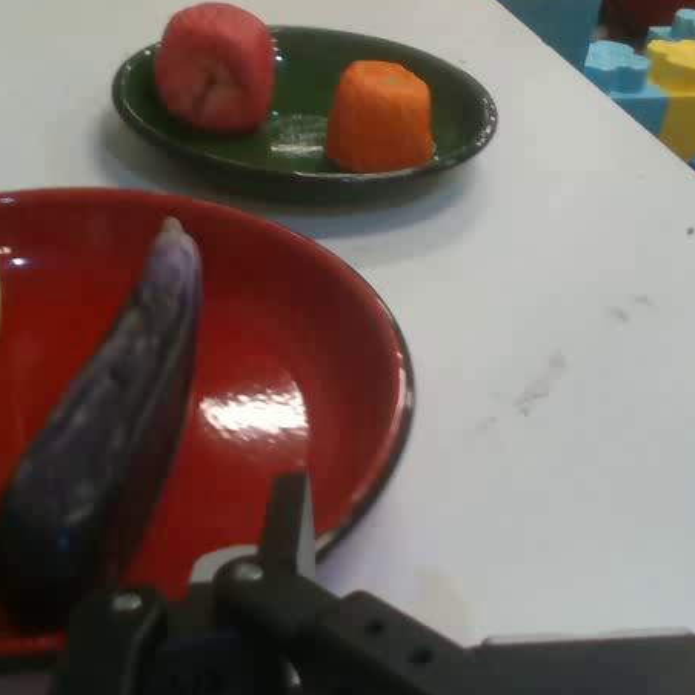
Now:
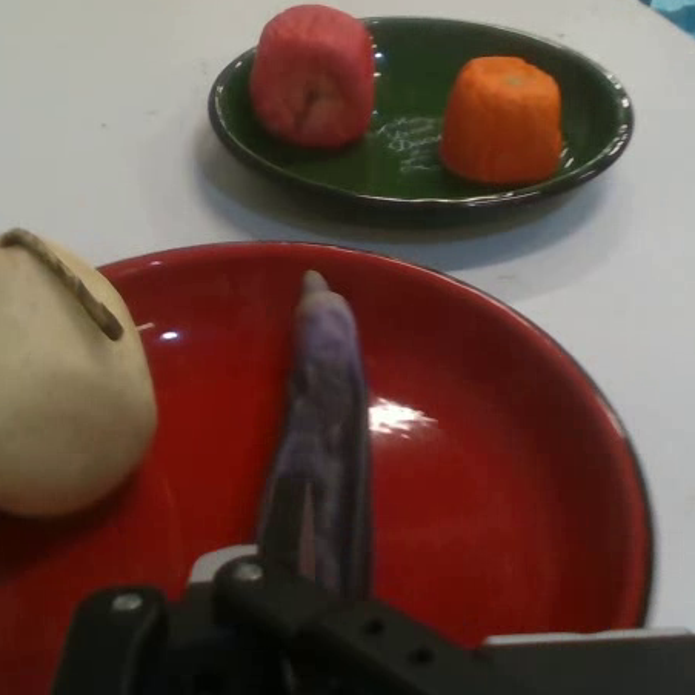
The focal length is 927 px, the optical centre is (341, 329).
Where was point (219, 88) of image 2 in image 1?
[124, 71]
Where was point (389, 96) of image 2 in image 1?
[289, 94]
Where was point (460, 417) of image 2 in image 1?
[286, 350]
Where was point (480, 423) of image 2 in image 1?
[302, 355]
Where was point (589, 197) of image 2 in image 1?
[453, 191]
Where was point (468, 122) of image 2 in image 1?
[345, 114]
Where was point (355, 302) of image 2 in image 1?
[205, 244]
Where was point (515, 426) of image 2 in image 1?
[330, 358]
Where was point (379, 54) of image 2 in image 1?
[280, 57]
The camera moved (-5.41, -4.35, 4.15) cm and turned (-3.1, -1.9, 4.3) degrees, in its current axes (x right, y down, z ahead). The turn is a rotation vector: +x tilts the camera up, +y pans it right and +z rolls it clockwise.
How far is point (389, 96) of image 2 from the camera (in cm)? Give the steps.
In image 1: (289, 94)
Lens distortion: small
With the camera's turn undone = (289, 94) rotated by (3.1, 1.9, -4.3) degrees = (300, 44)
Shift in x = 300 - 389 = -89 px
Pixels from centre = 300 - 341 = -41 px
Depth = (focal length * move right - pixels from centre * move ahead) / shift = (927 * (-5.41) - (-41) * 4.15) / (-89) = (-5015.07 - (-170.15)) / (-89) = -4844.92 / (-89) = 54.4 cm
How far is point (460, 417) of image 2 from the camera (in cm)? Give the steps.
In image 1: (286, 350)
Lens distortion: small
With the camera's turn undone = (286, 350) rotated by (3.1, 1.9, -4.3) degrees = (317, 303)
Shift in x = 317 - 460 = -143 px
Pixels from centre = 317 - 341 = -24 px
Depth = (focal length * move right - pixels from centre * move ahead) / shift = (927 * (-5.41) - (-24) * 4.15) / (-143) = (-5015.07 - (-99.6)) / (-143) = -4915.47 / (-143) = 34.4 cm
